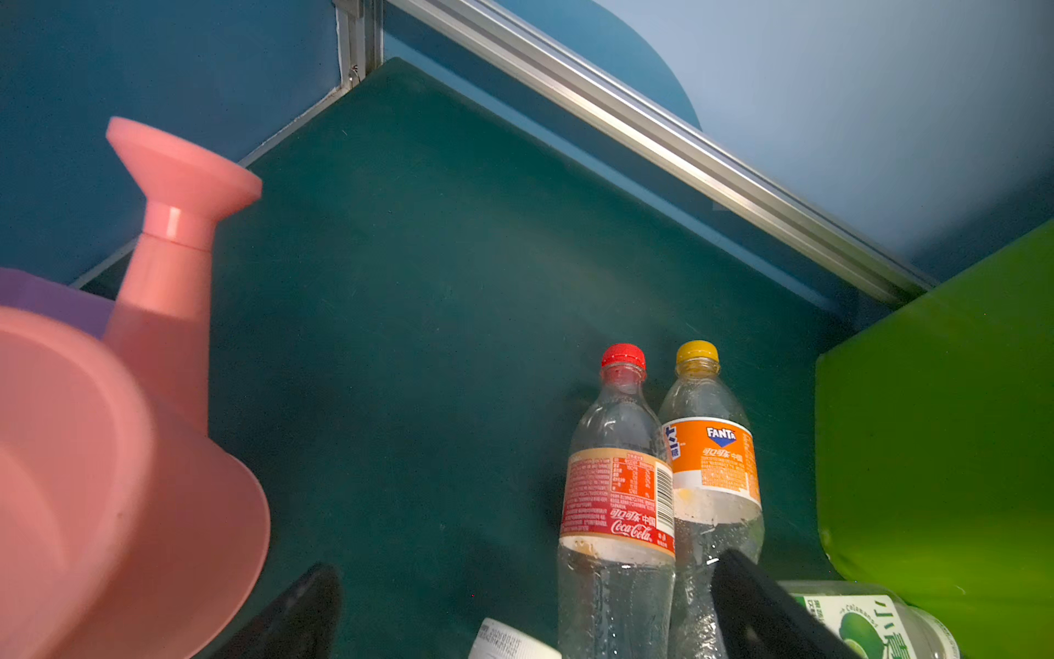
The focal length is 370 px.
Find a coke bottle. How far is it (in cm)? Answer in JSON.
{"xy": [619, 501], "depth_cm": 18.9}
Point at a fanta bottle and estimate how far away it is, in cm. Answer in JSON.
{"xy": [712, 462], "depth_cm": 22.2}
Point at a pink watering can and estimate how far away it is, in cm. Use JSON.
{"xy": [114, 456], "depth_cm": 8.5}
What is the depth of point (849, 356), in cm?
35.4
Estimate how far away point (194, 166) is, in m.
0.123
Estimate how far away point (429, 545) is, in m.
0.203
